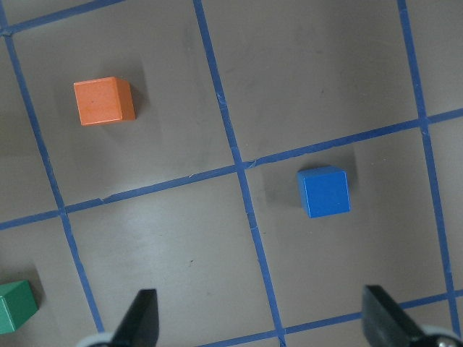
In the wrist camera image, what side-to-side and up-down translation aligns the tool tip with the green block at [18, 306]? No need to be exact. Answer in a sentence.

Relative to where the gripper currently aims, the green block at [18, 306] lies 0.30 meters left and 0.14 meters down.

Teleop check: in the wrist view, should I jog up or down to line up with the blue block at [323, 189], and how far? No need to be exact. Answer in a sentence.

The gripper's vertical error to the blue block at [323, 189], expressed in its own frame, is 0.02 meters up.

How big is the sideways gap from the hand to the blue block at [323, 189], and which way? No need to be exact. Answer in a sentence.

The arm's lateral step to align the jaws with the blue block at [323, 189] is 0.09 meters right.

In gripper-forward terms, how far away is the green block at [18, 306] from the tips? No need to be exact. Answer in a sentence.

The approach-axis offset between the TCP and the green block at [18, 306] is 0.27 meters.

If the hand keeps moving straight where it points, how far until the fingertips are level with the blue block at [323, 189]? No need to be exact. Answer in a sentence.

The blue block at [323, 189] lies ahead of the gripper tips, along the gripper axis, by 0.23 meters.

